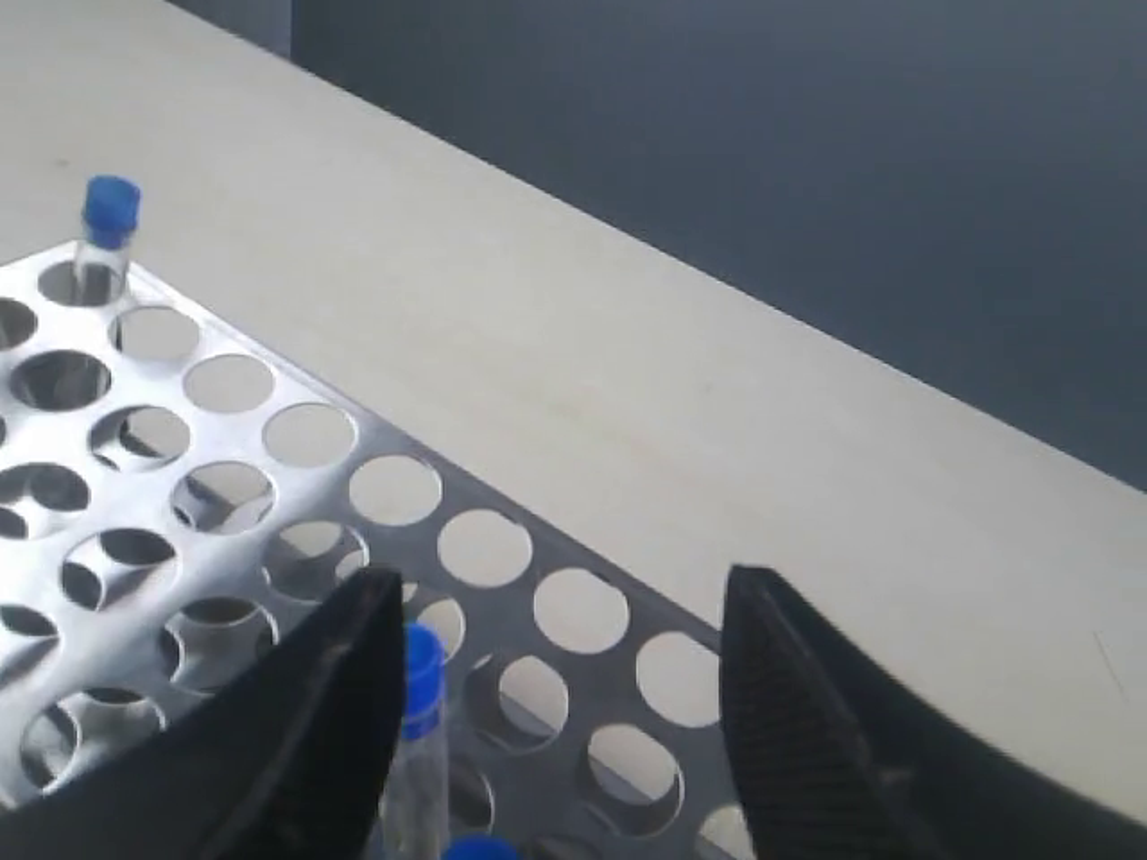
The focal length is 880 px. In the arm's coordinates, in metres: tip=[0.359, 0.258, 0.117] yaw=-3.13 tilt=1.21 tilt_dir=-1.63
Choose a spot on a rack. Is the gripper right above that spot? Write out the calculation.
Rack: pixel (353, 459)
Spot straight below the gripper: (495, 806)
Gap right in the picture ≈ -0.039 m
Gap up in the picture ≈ 0.079 m
Picture right, in the arm's axes = (cos(yaw), sin(yaw)) = (cos(-3.13), sin(-3.13)) = (-1.000, -0.012)
Picture up, in the arm's axes = (-sin(yaw), cos(yaw)) = (0.012, -1.000)
Move = gap right × picture right + gap up × picture up = -0.039 × (-1.000, -0.012) + 0.079 × (0.012, -1.000) = (0.040, -0.079) m
New position = tip + move = (0.359, 0.258) + (0.040, -0.079) = (0.399, 0.179) m
Distance to move = √(0.040² + (-0.079)²) = 0.089 m
Lined up (within 0.02 m)? 0.089 ≥ 0.02, so no
